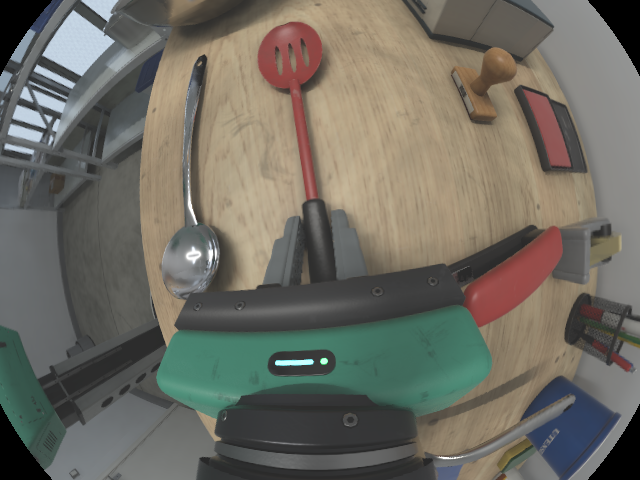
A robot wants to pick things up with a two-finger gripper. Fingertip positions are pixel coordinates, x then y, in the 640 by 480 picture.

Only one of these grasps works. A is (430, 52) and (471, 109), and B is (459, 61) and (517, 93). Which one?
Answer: B

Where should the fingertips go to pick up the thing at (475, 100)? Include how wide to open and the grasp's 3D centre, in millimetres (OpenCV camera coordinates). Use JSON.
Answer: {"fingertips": [[463, 55], [515, 91]], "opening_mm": 58, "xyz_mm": [149, -146, 106]}

